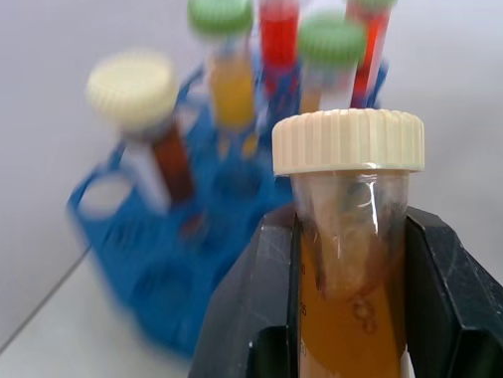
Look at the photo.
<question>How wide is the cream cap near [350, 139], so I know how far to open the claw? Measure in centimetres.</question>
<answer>1.1 cm</answer>
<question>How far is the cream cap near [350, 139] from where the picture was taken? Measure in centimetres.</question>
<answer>7.5 cm</answer>
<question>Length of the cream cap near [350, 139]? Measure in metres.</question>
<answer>0.032 m</answer>
